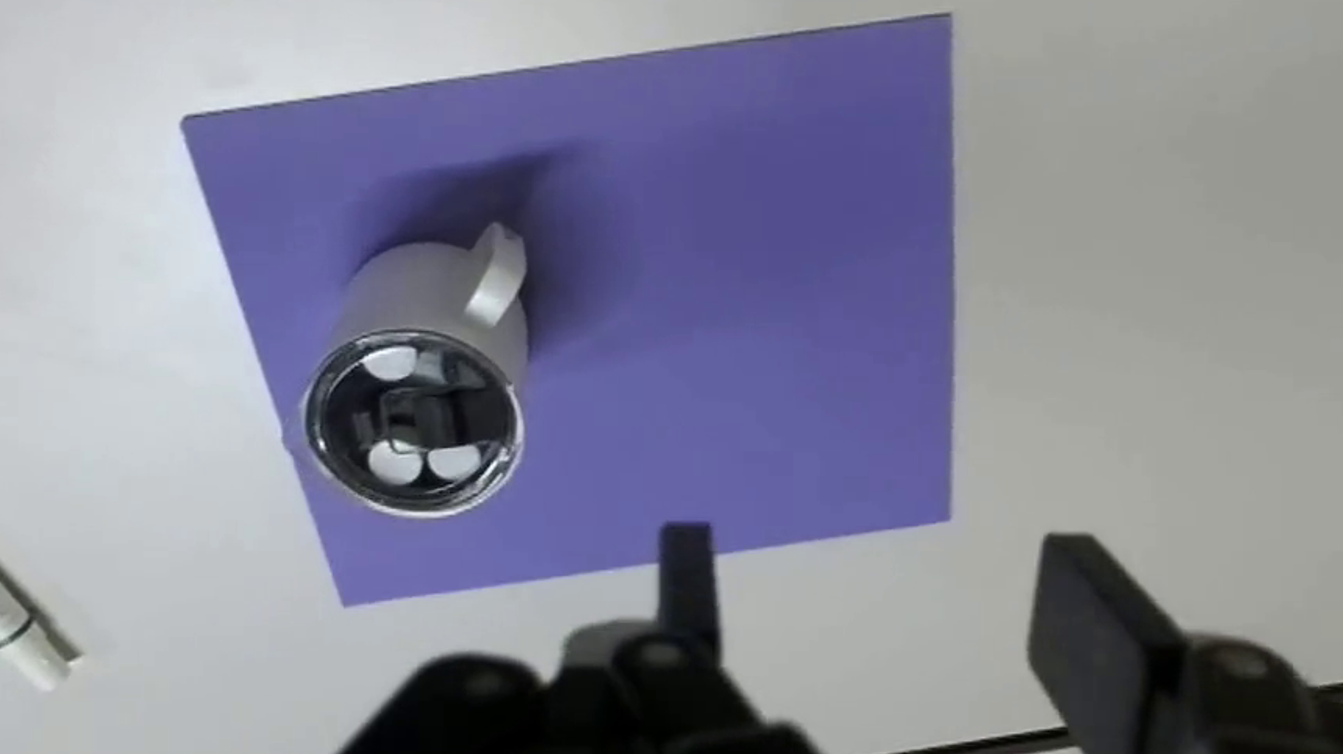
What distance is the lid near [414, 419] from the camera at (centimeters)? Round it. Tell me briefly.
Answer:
Estimated at 45 cm.
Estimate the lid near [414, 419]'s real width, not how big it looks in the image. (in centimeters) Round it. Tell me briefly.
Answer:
8 cm
